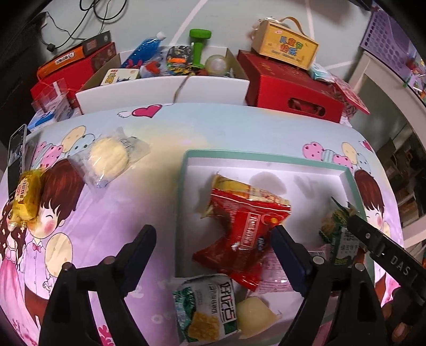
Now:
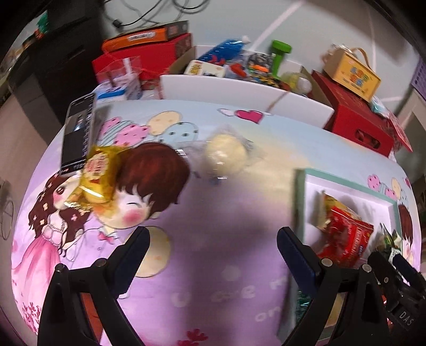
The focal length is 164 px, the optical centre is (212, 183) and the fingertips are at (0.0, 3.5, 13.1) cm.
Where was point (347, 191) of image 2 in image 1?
[265, 167]
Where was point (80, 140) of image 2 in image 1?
[18, 169]
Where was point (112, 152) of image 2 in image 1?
[33, 175]
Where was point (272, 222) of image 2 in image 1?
[151, 218]
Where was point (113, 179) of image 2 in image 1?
[34, 198]
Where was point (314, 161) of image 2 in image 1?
[216, 141]
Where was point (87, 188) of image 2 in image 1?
[17, 208]
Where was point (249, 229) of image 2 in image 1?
[129, 226]
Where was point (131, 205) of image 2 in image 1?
[48, 217]
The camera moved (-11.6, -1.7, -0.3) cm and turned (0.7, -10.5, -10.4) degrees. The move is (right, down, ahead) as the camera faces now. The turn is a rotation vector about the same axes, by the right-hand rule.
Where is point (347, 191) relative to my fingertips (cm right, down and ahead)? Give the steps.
Match in image 1: (265, 167)
Lens distortion: too large to triangulate
Depth ≈ 21.0 cm
Right of the camera ≈ 23.1 cm
Down from the camera ≈ 1.5 cm
Offset = (right, down, depth) - fingertips = (23.1, 1.5, 21.0) - (0.0, 3.5, 13.1) = (23.1, -2.0, 7.9) cm
If I closed now, would that point be between the fingertips? no
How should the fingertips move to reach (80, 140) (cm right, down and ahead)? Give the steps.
Match in image 1: (18, 169)
Lens distortion: too large to triangulate
Depth ≈ 20.8 cm
Right of the camera ≈ -22.7 cm
Down from the camera ≈ -7.4 cm
Offset = (right, down, depth) - fingertips = (-22.7, -7.4, 20.8) - (0.0, 3.5, 13.1) = (-22.7, -10.9, 7.7) cm
If I closed now, would that point be between the fingertips? no
